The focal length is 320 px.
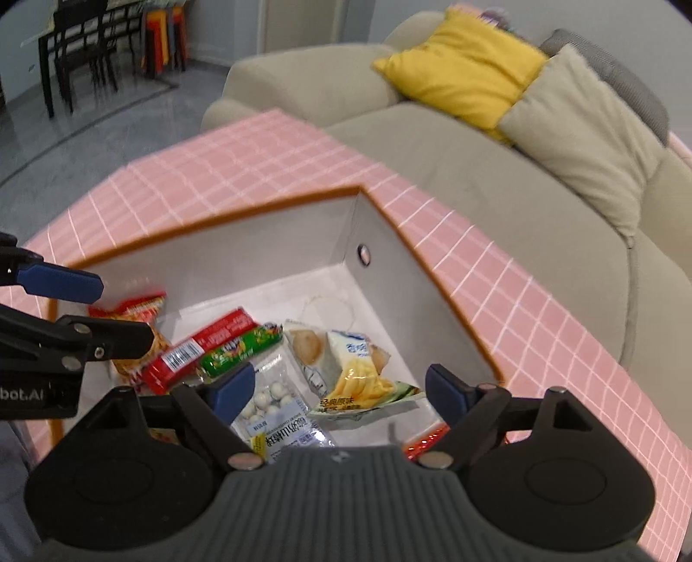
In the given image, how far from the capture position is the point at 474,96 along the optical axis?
2.069 ft

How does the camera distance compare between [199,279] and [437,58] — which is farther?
[437,58]

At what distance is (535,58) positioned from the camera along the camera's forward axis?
594 mm

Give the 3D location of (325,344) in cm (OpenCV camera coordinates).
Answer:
(-1.2, 4.0, 25.0)

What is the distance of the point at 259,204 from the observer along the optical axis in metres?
0.25

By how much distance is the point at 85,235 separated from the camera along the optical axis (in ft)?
1.13

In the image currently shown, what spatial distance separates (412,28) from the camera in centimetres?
81.1

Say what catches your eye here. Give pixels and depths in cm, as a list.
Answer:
- red-orange packet (134, 311): 24.5 cm
- pink tablecloth (242, 164): 46.1 cm
- beige sofa (476, 164): 56.2 cm
- potato chip bag (350, 372): 22.4 cm
- yellow cushion (459, 65): 65.0 cm
- green sausage stick (240, 349): 26.3 cm

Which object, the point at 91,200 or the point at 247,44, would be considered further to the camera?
the point at 247,44

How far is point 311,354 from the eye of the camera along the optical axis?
0.26 meters

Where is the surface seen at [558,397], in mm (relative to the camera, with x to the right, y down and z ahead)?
(65, 31, 77)

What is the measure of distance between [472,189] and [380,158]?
0.565 ft

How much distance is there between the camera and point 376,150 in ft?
1.83

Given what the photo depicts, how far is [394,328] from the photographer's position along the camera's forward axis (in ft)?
1.02

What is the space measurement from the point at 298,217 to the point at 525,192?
0.49 meters

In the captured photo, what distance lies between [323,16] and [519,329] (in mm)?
2756

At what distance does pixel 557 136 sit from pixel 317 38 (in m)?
2.38

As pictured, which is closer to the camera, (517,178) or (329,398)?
(329,398)
